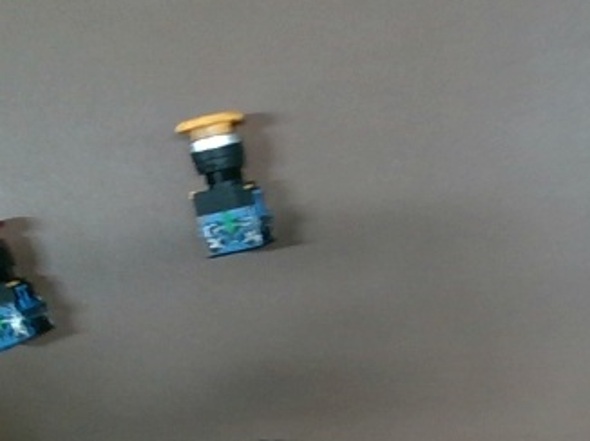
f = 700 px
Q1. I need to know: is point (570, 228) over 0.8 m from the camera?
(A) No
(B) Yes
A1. A

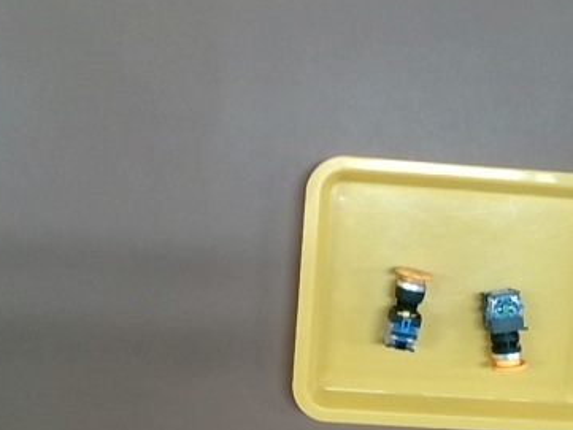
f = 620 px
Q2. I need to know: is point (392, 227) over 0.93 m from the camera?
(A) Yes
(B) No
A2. B

